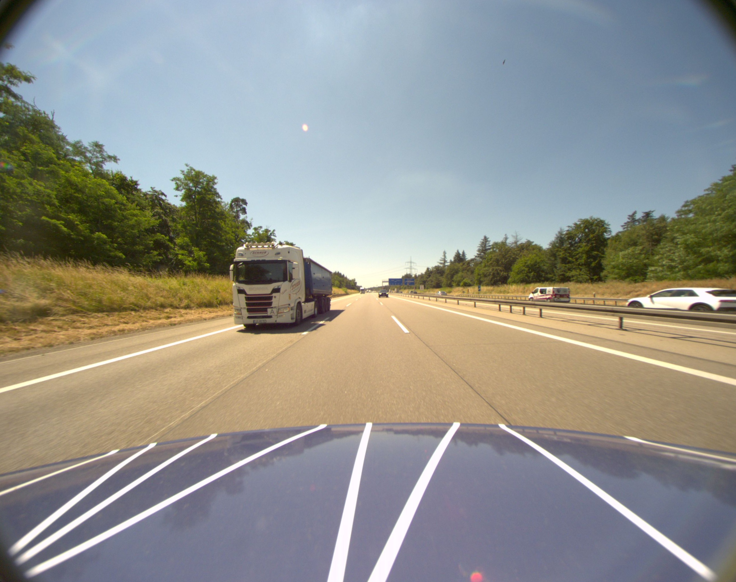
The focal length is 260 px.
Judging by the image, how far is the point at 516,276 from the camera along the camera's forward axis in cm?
7350

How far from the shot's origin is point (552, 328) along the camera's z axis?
9978 millimetres

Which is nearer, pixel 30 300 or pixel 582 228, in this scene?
pixel 30 300

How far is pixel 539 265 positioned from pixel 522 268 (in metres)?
4.01

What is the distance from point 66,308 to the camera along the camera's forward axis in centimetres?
1059

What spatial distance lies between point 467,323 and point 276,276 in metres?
9.48

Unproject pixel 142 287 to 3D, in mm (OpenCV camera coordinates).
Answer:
(-13471, -395, 15342)

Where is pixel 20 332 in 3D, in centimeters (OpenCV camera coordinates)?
(-1154, 128, 854)

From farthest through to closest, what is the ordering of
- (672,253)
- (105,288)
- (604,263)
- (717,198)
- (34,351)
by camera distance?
1. (604,263)
2. (672,253)
3. (717,198)
4. (105,288)
5. (34,351)

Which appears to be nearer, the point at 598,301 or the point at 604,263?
the point at 598,301

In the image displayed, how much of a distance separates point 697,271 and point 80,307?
54983mm

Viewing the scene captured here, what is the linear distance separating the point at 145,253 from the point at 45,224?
1250 centimetres

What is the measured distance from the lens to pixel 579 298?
83.9 feet

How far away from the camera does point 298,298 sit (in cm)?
1198

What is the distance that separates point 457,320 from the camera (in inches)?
520

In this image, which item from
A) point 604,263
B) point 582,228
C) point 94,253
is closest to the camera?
point 94,253

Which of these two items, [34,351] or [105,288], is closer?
[34,351]

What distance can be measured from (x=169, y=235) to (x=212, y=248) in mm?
5836

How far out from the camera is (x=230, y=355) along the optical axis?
708 cm

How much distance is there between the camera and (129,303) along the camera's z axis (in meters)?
13.3

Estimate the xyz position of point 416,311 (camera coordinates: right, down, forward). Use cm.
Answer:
(355, 130, 1964)

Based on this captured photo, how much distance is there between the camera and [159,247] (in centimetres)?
3167

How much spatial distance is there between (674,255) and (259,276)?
50320mm
